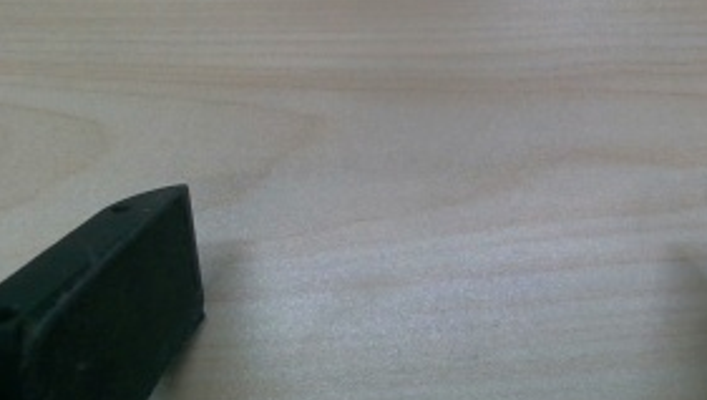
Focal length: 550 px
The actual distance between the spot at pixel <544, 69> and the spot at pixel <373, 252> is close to 0.06m.
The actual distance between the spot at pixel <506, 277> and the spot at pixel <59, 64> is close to 0.11m.
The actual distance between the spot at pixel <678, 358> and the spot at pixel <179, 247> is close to 0.08m.
